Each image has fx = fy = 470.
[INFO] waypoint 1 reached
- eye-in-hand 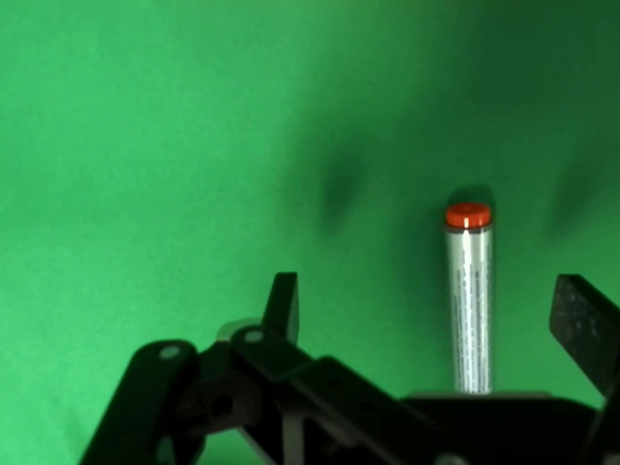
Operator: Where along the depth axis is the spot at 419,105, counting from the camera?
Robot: about 18.1 cm
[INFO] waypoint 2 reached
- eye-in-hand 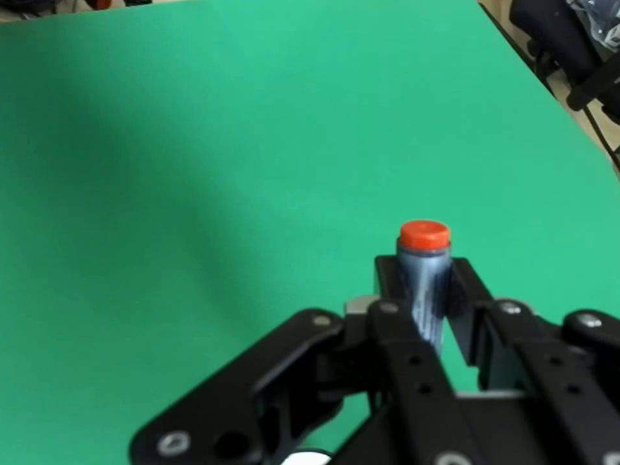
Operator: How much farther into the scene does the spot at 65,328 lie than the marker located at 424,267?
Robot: about 17.1 cm
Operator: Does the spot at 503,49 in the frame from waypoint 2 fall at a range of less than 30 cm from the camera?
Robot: no
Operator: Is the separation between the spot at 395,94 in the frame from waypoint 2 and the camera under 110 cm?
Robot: yes
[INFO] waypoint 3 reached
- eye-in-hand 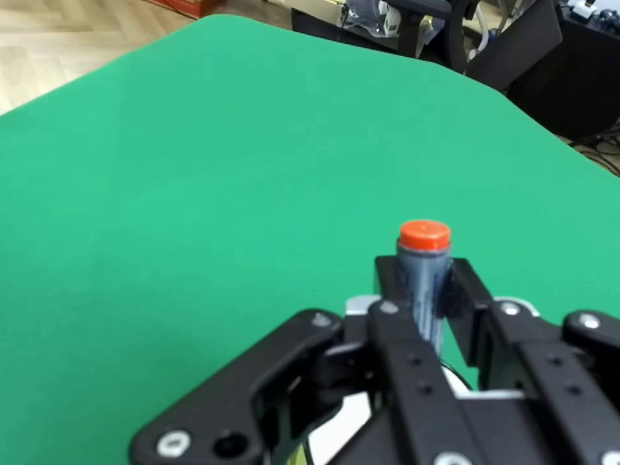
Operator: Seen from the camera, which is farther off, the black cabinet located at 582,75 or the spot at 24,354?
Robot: the black cabinet located at 582,75
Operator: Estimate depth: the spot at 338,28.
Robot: about 143.3 cm
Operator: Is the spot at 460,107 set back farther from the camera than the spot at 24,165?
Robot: yes
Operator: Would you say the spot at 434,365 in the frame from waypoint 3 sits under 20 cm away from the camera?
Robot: yes
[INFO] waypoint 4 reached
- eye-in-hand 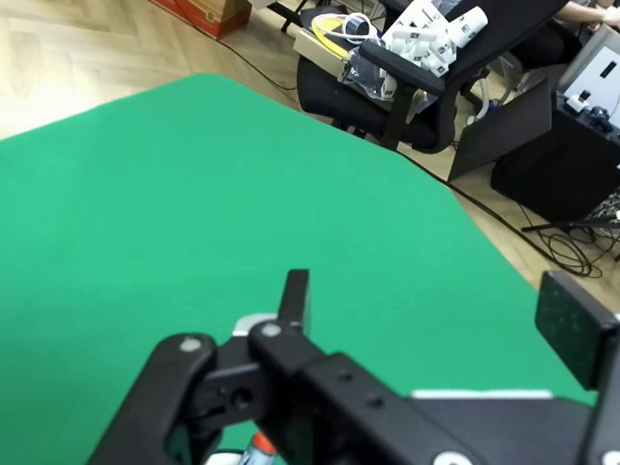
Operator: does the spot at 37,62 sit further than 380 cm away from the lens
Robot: no
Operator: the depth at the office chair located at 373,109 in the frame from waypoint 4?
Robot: about 147.8 cm
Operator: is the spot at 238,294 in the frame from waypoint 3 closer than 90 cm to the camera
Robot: yes
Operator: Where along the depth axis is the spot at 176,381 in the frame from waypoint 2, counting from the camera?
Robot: about 34.5 cm
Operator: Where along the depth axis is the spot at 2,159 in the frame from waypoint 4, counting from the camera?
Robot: about 47.9 cm
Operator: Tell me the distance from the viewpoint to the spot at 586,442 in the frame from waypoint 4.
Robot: about 7.1 cm
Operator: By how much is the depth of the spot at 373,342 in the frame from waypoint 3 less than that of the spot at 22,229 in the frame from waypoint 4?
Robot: 32.4 cm
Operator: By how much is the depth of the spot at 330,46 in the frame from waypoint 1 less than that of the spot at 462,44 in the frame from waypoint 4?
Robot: 132.4 cm
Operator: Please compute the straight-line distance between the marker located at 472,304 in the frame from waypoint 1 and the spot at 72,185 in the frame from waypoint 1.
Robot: about 17.4 cm
